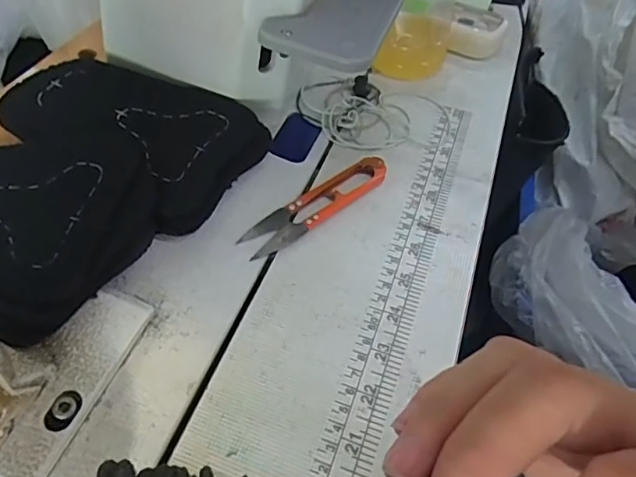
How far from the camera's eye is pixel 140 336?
284 millimetres

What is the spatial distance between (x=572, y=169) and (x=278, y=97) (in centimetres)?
41.2

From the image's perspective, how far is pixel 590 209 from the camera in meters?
0.67

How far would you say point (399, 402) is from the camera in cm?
28.0

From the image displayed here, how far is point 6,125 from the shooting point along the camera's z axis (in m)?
0.33

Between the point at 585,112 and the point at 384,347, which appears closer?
the point at 384,347

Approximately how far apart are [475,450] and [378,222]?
23.9cm

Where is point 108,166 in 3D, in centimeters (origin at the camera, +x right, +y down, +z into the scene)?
(-12.0, -4.1, 30.7)

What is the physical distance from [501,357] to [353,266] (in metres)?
0.19

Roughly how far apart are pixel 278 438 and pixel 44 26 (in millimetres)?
373

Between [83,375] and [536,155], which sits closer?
[83,375]

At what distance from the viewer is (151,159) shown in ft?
1.04

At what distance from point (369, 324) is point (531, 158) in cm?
30.0

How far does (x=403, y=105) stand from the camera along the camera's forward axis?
44.4 cm

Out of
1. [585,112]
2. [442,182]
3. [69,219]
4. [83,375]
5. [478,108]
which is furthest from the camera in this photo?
[585,112]

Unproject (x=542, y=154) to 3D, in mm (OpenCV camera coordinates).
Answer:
(215, -80, 521)

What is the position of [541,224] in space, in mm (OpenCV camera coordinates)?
(238, -15, 584)

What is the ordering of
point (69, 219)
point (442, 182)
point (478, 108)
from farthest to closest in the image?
point (478, 108), point (442, 182), point (69, 219)

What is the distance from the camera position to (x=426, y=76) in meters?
0.49

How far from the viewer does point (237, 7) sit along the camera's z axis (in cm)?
31.9

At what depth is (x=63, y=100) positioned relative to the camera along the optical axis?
33.3cm

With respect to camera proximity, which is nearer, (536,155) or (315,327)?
(315,327)

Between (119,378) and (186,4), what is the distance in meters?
0.22
